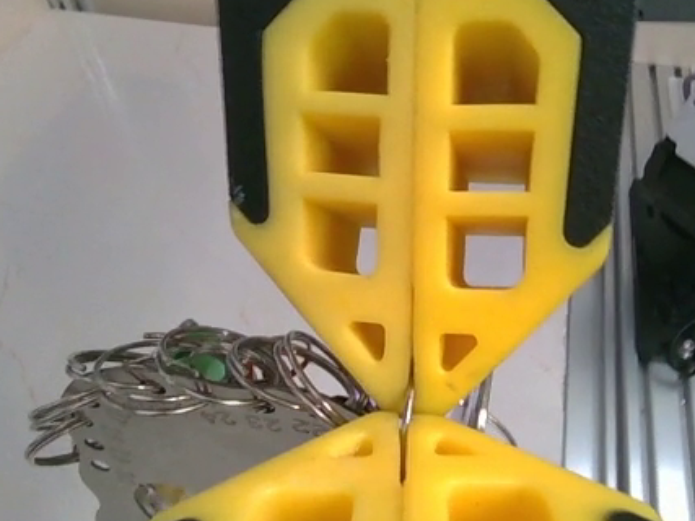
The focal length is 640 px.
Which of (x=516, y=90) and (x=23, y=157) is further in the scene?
(x=23, y=157)

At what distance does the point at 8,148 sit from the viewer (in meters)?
0.690

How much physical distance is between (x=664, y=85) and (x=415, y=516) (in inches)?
29.89

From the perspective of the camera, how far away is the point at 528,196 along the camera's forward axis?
0.251 feet

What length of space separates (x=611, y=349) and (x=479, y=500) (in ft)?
1.556

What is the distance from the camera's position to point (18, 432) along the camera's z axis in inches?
19.39

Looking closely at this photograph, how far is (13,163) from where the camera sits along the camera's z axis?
26.59 inches

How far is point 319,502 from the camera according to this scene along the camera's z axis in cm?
7.5

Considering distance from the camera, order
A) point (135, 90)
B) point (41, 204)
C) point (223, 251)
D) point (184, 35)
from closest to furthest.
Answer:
point (223, 251), point (41, 204), point (135, 90), point (184, 35)

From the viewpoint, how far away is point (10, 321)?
1.815ft

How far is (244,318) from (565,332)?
0.263 metres

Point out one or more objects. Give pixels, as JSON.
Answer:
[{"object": "green-headed key", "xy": [207, 368]}]

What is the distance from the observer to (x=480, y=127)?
0.075 metres

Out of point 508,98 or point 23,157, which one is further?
point 23,157

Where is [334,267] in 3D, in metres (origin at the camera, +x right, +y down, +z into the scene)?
(-0.002, 0.001, 0.090)

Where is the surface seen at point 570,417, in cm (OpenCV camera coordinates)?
(16.4, 11.6, 47.0)

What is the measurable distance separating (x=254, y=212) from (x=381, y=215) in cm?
1.7

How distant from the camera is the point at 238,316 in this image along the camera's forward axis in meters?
0.542
